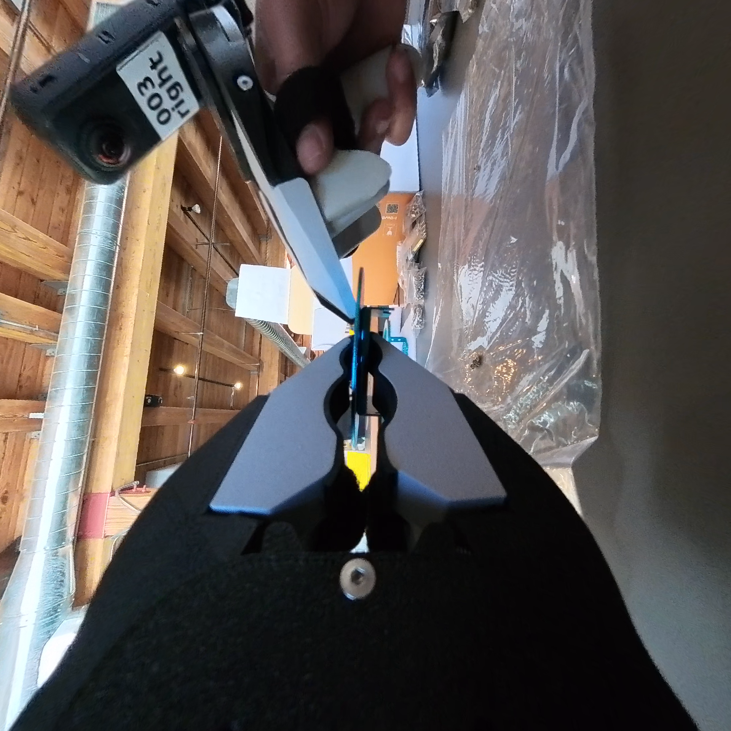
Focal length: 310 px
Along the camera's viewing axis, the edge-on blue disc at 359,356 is 117 mm out.
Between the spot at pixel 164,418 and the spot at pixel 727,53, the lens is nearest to the spot at pixel 727,53.
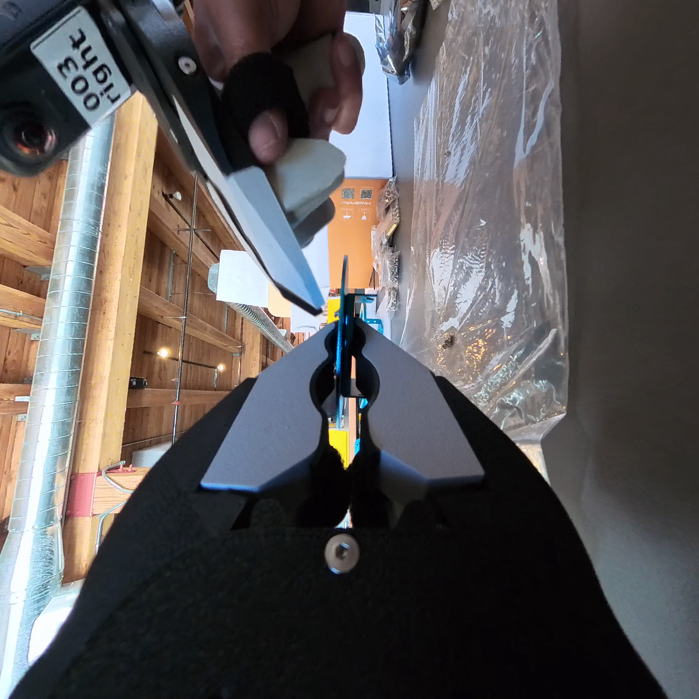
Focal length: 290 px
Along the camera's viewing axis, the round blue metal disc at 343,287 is 118 mm out.
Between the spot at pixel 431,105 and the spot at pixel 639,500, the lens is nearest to the spot at pixel 639,500.
